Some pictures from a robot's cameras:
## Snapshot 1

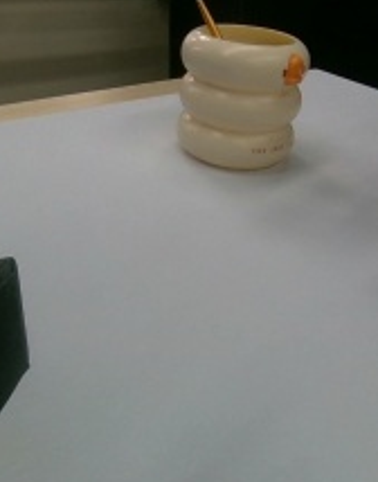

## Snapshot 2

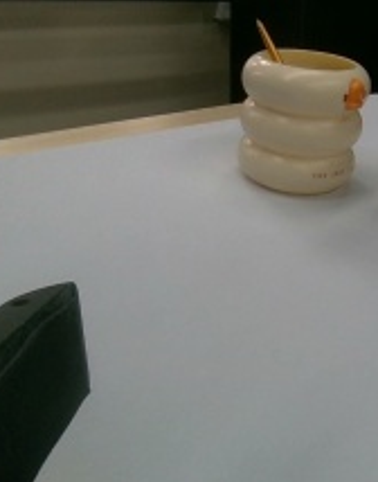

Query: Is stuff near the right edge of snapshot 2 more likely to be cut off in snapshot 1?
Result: No.
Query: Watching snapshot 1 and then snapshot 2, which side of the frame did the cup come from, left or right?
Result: Left.
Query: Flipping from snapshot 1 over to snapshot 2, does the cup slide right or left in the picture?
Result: Right.
